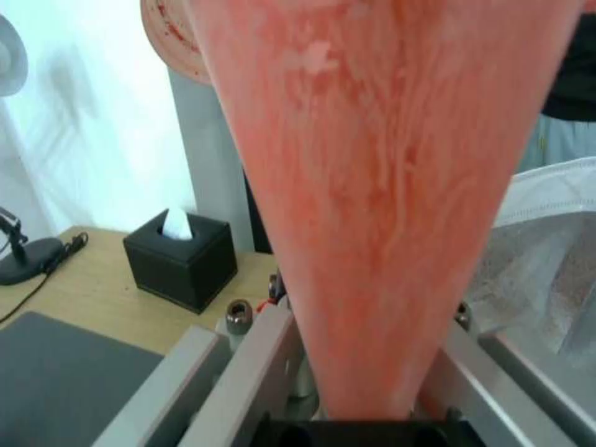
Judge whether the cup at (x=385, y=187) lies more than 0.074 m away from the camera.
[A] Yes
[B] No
[B]
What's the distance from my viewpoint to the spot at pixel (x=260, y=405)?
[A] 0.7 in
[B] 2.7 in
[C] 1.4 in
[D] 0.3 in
[B]
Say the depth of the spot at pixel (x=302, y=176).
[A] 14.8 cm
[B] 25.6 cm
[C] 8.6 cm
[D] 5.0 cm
[D]
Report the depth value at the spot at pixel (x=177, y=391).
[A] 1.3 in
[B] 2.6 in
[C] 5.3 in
[B]
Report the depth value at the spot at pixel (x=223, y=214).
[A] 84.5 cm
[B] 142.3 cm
[A]
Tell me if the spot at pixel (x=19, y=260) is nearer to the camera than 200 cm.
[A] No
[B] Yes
[B]
